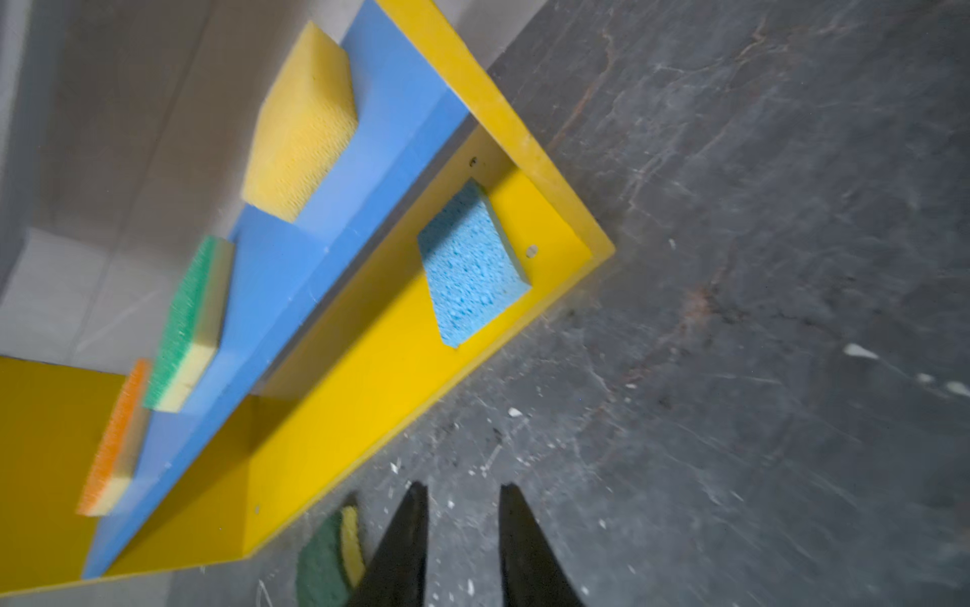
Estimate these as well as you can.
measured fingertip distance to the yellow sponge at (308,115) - 16.6 cm
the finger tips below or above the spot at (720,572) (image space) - Above
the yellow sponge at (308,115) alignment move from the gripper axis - Left: 7.6 cm; up: 9.1 cm
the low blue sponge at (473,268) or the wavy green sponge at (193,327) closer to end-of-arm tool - The low blue sponge
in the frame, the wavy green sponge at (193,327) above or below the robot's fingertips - Above
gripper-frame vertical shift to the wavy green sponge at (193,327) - Down: 2.5 cm
